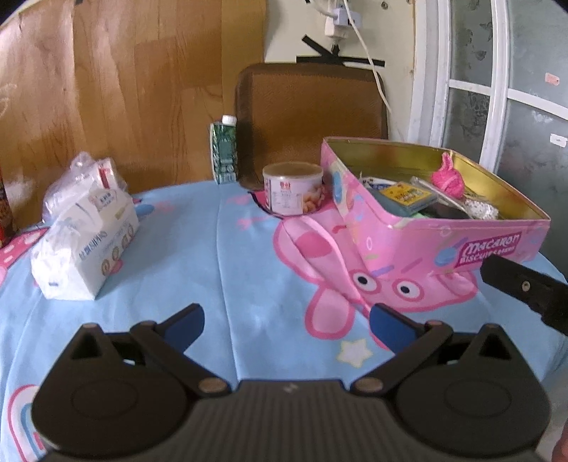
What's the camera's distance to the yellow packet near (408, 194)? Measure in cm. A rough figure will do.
roughly 33 cm
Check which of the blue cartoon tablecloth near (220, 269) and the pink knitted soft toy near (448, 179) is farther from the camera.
the pink knitted soft toy
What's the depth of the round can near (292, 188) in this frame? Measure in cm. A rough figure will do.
roughly 34 cm
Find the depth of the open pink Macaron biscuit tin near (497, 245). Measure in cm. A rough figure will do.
roughly 24 cm
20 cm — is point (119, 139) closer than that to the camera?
no
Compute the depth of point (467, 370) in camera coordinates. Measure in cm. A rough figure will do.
roughly 5 cm
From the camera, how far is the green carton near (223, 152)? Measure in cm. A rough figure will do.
roughly 47 cm
